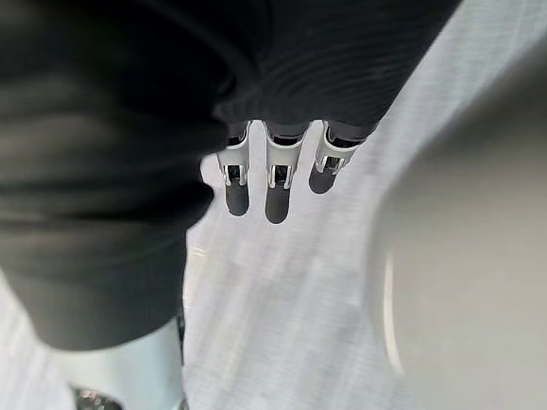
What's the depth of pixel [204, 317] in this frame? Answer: 0.676 meters
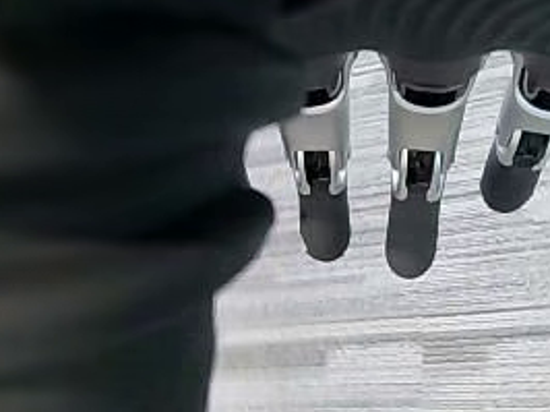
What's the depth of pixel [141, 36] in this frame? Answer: 0.047 meters
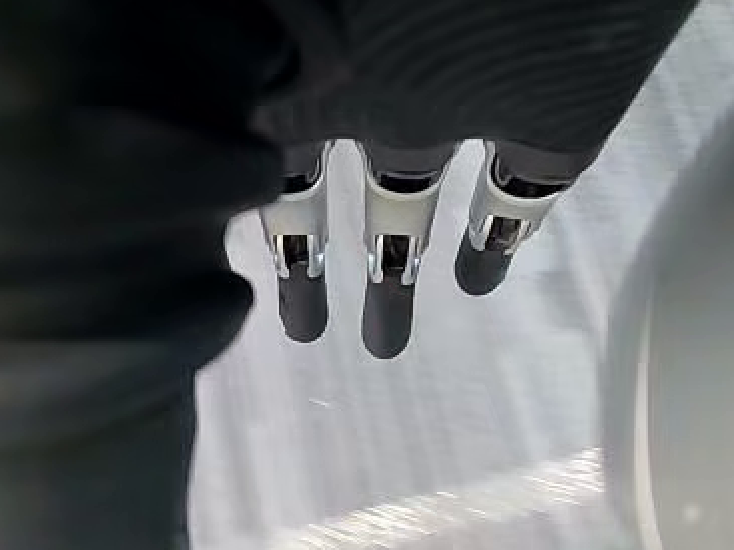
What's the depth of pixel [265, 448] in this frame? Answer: 0.693 meters
